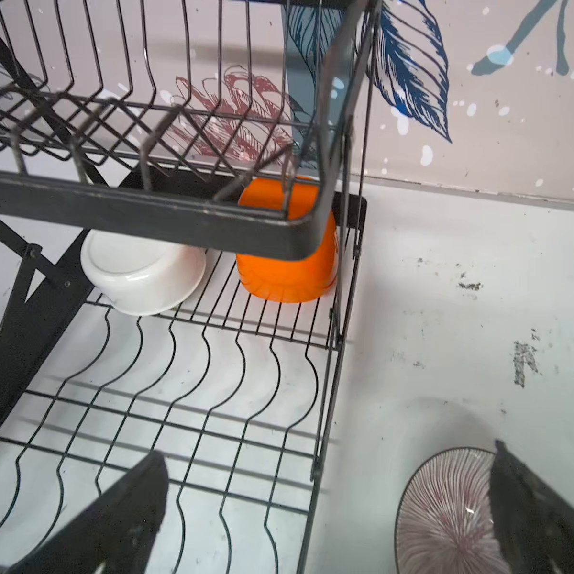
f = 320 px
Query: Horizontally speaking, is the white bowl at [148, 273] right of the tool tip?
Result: No
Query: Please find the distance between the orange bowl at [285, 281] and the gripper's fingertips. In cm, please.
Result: 22.6
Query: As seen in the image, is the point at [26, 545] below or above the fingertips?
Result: Below
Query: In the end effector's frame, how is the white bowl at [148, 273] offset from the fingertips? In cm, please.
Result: 16.3 left, 3.9 down, 20.6 forward
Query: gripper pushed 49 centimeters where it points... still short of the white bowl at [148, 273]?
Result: No
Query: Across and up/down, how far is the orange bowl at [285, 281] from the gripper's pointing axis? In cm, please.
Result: 3.9 left, 5.2 down
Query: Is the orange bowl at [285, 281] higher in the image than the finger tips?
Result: Yes
